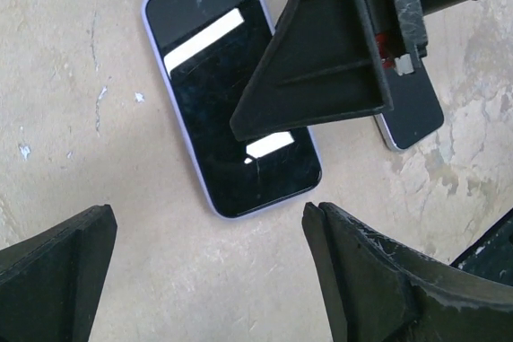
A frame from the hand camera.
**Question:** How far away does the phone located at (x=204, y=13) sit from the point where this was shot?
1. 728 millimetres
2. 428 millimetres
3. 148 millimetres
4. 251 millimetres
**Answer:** 4. 251 millimetres

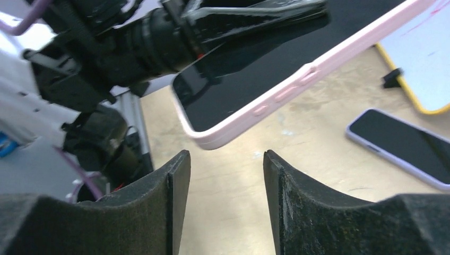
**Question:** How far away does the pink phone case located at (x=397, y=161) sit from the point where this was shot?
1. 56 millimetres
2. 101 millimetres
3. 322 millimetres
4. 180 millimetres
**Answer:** 3. 322 millimetres

